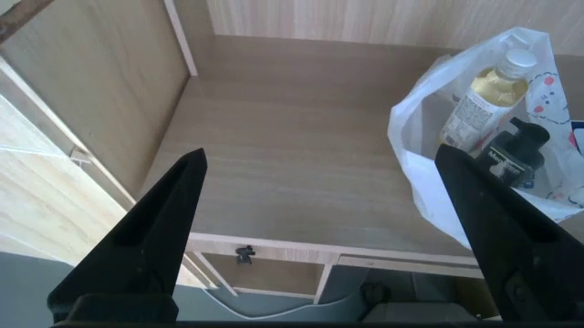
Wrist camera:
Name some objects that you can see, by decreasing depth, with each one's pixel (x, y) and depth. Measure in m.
1. white plastic bag: [415, 124]; 0.494 m
2. clear bottle with yellow liquid: [495, 90]; 0.390 m
3. black pump bottle: [515, 158]; 0.379 m

